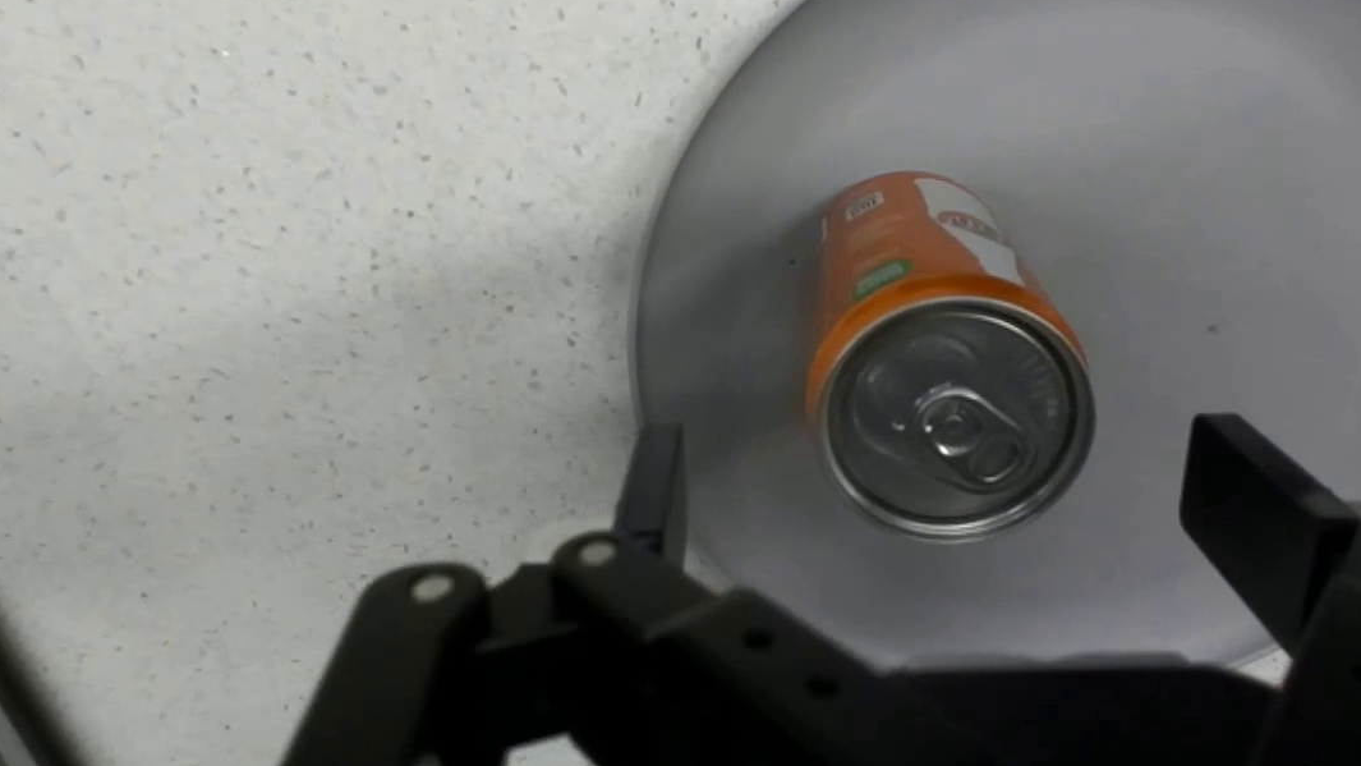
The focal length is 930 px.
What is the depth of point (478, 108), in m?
0.26
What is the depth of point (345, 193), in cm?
27.2
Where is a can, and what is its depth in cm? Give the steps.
Position in the image: (947, 402)
Edge pixels: (806, 398), (1059, 313)
Apparent size = sqrt((1059 - 806)^2 + (398 - 313)^2) = 267 px
Real size ≈ 5.0 cm
Distance = focal length * real size / apparent size = 930 * 5.0 / 267 = 17.4 cm
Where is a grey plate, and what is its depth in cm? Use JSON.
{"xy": [1214, 85], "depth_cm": 25.4}
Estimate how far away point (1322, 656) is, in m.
0.09
